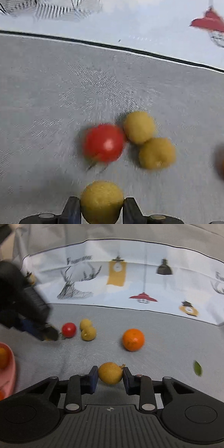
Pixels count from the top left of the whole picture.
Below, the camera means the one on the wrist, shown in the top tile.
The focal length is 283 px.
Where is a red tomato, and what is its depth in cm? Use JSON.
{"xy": [103, 143], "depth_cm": 20.8}
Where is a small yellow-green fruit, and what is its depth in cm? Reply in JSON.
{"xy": [102, 204], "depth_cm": 13.4}
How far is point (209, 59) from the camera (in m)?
0.29
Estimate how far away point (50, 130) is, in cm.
22.3
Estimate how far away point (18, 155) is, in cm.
20.9
